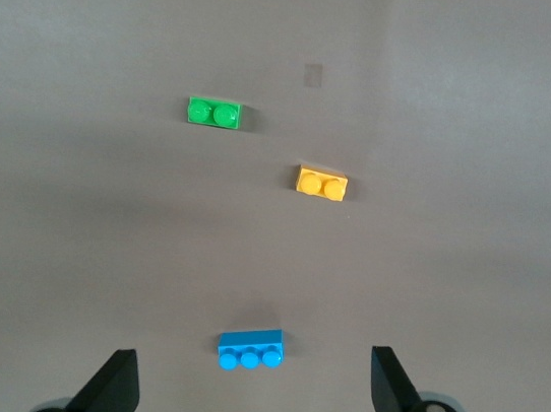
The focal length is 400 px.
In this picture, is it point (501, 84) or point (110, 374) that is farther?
point (501, 84)

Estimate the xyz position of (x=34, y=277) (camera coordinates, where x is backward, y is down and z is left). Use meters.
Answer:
(-0.595, 0.108, 0.364)

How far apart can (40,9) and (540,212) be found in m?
0.735

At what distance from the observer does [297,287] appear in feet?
1.951

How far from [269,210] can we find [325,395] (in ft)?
1.076

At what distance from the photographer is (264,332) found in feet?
2.004

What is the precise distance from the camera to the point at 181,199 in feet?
1.847

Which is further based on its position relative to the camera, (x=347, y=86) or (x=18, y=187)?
(x=18, y=187)

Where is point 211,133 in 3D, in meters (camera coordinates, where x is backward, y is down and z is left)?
(-0.540, -0.099, 0.087)

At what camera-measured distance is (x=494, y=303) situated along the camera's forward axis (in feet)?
1.962

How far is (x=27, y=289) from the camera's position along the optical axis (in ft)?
1.971

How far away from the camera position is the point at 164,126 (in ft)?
1.765

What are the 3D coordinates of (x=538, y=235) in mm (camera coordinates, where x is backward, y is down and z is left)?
(-569, 44, -387)

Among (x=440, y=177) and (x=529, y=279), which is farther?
(x=529, y=279)

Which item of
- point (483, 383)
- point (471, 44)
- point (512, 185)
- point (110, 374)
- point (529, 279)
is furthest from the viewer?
point (483, 383)

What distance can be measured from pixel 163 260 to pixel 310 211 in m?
0.229

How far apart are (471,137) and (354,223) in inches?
7.85

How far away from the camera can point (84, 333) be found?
619 mm

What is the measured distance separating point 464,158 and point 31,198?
61.6 centimetres

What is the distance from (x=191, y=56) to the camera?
1.689ft

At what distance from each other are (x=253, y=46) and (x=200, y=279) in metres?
0.340

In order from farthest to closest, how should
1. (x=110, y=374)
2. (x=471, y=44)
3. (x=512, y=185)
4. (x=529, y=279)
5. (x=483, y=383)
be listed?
(x=483, y=383), (x=529, y=279), (x=512, y=185), (x=471, y=44), (x=110, y=374)

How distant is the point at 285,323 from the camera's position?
0.610 metres
